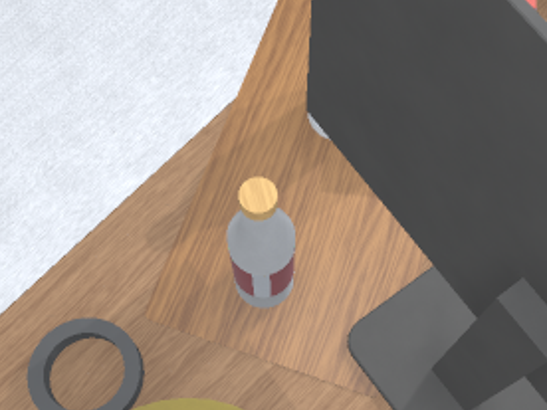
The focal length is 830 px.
- Which has the larger distance to the camera, the surface at (127, 363) or the bottle at (262, 246)?
= surface at (127, 363)
- Is it the case that the surface at (429, 22) lies farther from the camera than the surface at (335, 177)?
= No.
- For this image, determine the depth of the surface at (220, 264). Use millimeters. Leave out the unit.
= 864
- Give an estimate of the distance between the surface at (312, 248) and the bottle at (262, 246). Use millimeters. Leave out the unit.
= 181
- Estimate the true distance between the surface at (127, 363) and the surface at (353, 10). Use millimeters. Leave out the unit.
= 420
- As seen in the photo, which lies farther from the camera: the surface at (353, 10) or the surface at (183, 399)?
= surface at (183, 399)
- What's the distance from my viewpoint to the surface at (312, 248)? Use millimeters. Leave out the unit.
= 869
